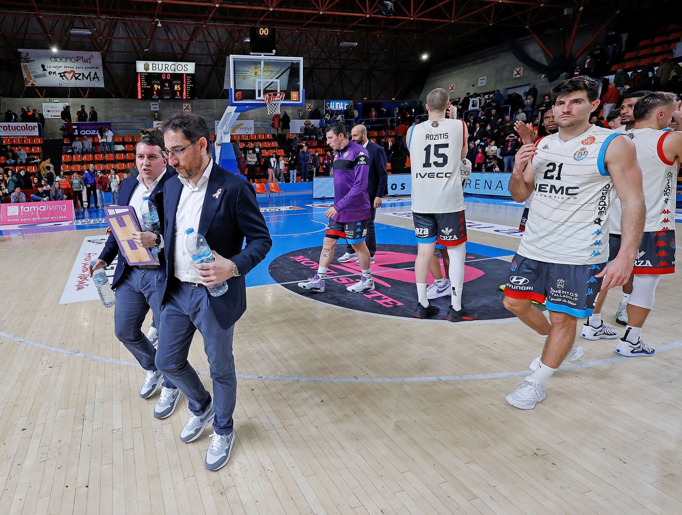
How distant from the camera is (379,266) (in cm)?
726

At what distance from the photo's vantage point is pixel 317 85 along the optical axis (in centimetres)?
2872

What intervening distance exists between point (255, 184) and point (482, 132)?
9.84 meters

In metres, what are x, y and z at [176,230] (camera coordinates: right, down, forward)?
(-0.91, -0.15, 2.55)

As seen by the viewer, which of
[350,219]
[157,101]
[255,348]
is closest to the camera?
[255,348]

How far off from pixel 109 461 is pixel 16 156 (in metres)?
21.3

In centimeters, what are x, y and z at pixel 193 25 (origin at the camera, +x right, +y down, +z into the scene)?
(-743, -1171, 2328)

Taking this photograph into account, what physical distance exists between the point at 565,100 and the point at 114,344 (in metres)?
4.28

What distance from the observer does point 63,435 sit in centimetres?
293

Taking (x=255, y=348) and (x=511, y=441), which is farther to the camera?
(x=255, y=348)

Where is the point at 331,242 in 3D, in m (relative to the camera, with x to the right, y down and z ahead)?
(-0.12, -0.18, 5.80)

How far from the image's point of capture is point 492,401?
3.30 meters

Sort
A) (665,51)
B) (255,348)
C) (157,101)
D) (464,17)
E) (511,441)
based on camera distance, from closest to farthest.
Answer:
(511,441)
(255,348)
(665,51)
(464,17)
(157,101)

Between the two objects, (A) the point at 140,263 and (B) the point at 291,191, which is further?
(B) the point at 291,191

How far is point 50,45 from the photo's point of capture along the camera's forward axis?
23.3 meters

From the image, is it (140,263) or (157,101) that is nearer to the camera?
(140,263)

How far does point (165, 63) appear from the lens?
76.4 feet

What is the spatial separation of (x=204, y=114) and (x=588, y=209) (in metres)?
26.5

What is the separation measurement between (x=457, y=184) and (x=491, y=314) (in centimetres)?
149

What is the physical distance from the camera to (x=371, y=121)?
1067 inches

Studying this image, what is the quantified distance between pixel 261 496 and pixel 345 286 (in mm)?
3907

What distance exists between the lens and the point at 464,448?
2766 mm

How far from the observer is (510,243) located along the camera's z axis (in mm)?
8742
